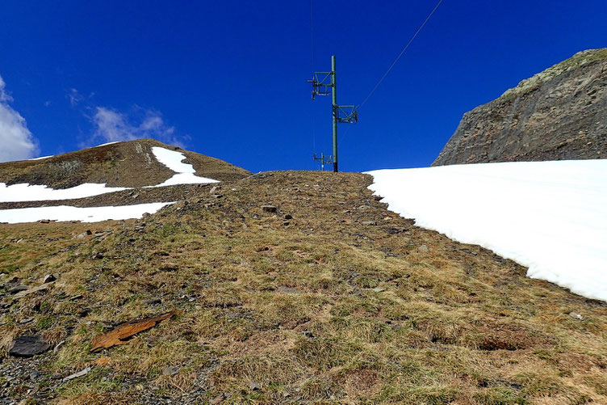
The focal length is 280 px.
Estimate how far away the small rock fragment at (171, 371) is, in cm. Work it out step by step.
Edges: (162, 371), (180, 370)
True size ~ 24.3 cm
Size in the image = sqrt((180 - 162)**2 + (371 - 370)**2) = 18 px
Distance from the camera = focal length * true size / size in the image = 280 * 24.3 / 18 = 378.0 cm
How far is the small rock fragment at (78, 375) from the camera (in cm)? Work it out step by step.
Edges: (63, 381), (91, 368)
True size ~ 42.3 cm
Size in the image = sqrt((91 - 63)**2 + (381 - 368)**2) = 31 px
Distance from the camera = focal length * true size / size in the image = 280 * 42.3 / 31 = 382.1 cm
